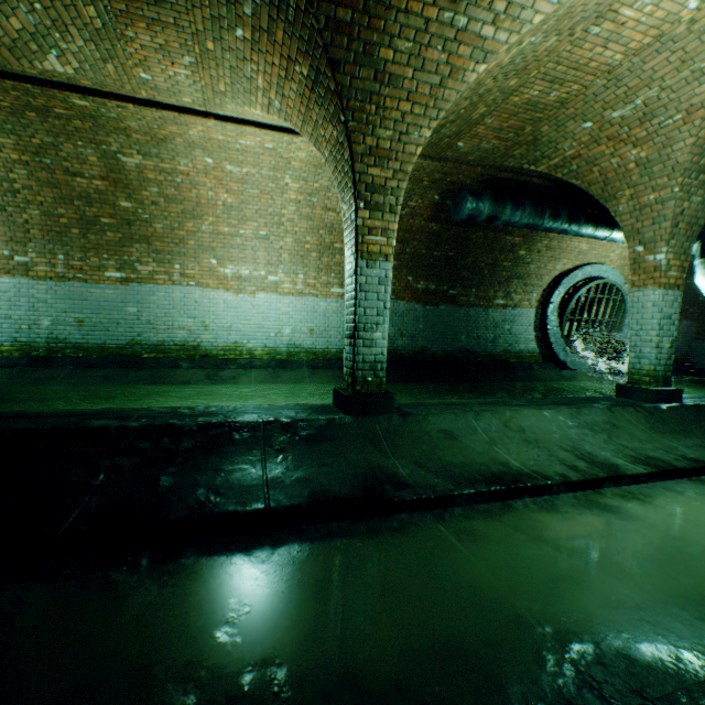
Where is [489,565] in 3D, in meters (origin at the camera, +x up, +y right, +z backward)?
(-1.34, 0.86, -2.21)

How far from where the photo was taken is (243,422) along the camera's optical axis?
3629mm

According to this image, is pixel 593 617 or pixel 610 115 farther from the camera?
pixel 610 115

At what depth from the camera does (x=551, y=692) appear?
4.70 ft

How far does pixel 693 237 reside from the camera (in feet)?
18.1

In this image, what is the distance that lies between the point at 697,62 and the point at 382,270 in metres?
4.31

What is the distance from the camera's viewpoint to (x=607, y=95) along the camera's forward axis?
4793mm

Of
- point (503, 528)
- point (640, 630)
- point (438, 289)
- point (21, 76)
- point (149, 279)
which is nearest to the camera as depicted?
point (640, 630)

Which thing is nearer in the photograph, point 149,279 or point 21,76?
point 21,76

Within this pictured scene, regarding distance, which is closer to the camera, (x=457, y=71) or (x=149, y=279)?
(x=457, y=71)

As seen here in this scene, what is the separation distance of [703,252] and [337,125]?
10.0m

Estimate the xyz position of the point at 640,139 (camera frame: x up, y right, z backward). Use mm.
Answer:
(3068, 4147, -5074)

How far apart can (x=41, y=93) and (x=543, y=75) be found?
23.0ft

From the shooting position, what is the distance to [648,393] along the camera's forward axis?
5.59 m

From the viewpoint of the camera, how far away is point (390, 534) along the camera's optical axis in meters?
2.52

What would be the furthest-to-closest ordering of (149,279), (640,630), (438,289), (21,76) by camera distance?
(438,289), (149,279), (21,76), (640,630)

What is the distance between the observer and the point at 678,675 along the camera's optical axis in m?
1.52

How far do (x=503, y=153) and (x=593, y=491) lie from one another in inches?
233

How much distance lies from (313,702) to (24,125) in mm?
8771

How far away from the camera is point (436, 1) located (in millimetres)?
3186

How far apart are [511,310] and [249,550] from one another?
10396 mm

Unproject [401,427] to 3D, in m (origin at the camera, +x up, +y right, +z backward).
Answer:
(-0.85, 0.55, -3.98)

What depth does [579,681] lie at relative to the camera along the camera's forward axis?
1.48m
